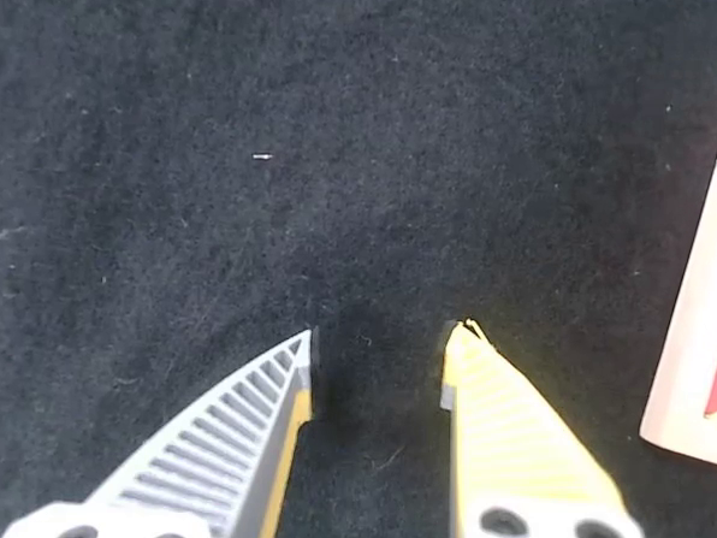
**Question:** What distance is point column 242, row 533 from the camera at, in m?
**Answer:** It's roughly 0.078 meters from the lens.

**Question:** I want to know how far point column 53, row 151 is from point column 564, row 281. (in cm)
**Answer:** Looks like 13.2 centimeters.

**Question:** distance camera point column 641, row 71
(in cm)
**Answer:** I'd estimate 14.7 centimeters.

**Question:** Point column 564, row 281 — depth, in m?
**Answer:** Looks like 0.145 meters.

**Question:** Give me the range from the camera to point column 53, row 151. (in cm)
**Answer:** Point column 53, row 151 sits about 13.1 centimeters away.

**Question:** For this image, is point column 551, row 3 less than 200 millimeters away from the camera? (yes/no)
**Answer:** Yes.

